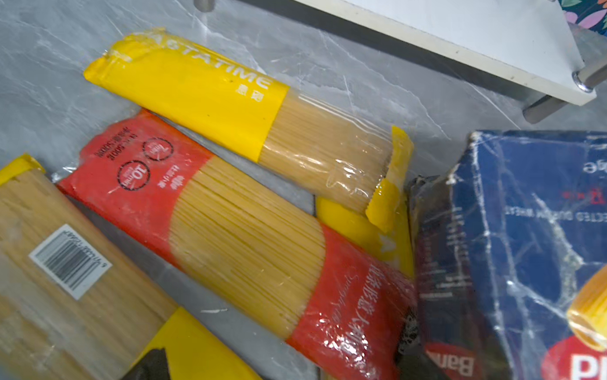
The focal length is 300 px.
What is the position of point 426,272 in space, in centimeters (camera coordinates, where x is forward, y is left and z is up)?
(15.7, -6.4, -4.1)

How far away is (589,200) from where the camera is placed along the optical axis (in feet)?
0.442

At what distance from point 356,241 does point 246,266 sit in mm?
96

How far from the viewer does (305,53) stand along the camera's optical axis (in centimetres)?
34.0

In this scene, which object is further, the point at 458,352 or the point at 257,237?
the point at 257,237

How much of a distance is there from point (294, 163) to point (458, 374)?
0.527ft

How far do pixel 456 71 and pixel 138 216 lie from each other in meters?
0.431

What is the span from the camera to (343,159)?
0.241m

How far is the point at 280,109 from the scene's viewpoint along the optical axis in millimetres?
243

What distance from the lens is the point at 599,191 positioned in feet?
0.444

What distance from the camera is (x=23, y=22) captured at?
24.4 cm

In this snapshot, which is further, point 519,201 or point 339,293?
point 339,293

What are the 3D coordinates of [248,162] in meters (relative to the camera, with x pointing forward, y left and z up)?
(0.266, 0.051, 0.023)

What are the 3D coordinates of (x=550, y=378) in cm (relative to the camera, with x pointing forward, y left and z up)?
(11.3, -9.1, -6.5)

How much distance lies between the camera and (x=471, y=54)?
33.5 cm

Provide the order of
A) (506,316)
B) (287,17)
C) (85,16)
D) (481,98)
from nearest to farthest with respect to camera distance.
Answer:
(506,316) < (85,16) < (287,17) < (481,98)

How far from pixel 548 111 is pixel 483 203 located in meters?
0.393

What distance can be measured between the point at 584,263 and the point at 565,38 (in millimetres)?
430

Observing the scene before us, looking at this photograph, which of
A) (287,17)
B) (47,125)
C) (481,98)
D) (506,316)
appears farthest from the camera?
(481,98)

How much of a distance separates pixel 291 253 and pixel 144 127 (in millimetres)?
142

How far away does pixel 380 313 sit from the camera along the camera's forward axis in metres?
0.199

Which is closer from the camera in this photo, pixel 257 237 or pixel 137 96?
pixel 257 237

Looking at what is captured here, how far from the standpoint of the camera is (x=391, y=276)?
0.219 metres
